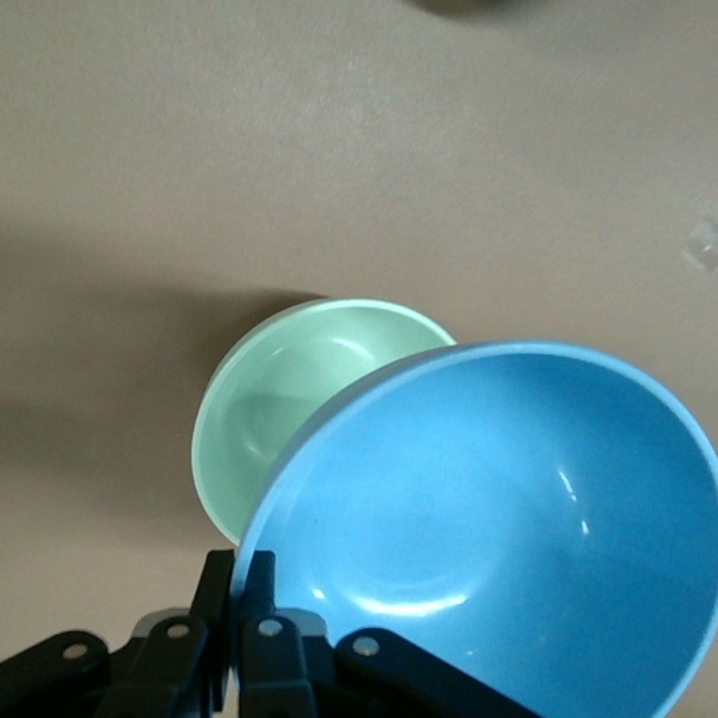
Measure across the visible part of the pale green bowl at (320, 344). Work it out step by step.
Actual size ≈ 11.4 cm
Edges: (194, 482), (389, 302)
Apparent size = √((389 − 194)² + (482 − 302)²) = 265 px
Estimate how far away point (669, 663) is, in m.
0.153
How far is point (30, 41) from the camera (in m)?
0.226
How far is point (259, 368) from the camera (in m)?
0.274
